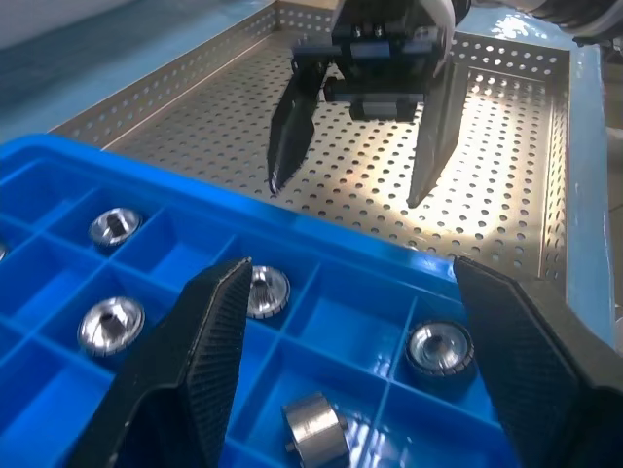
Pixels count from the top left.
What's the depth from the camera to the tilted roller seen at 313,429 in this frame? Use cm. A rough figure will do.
Roughly 16 cm.
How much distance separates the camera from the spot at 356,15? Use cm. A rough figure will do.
Roughly 18 cm.
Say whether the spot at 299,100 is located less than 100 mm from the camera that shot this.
No.
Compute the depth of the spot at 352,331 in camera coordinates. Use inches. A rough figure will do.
Roughly 9 in.
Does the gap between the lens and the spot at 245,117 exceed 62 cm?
No.
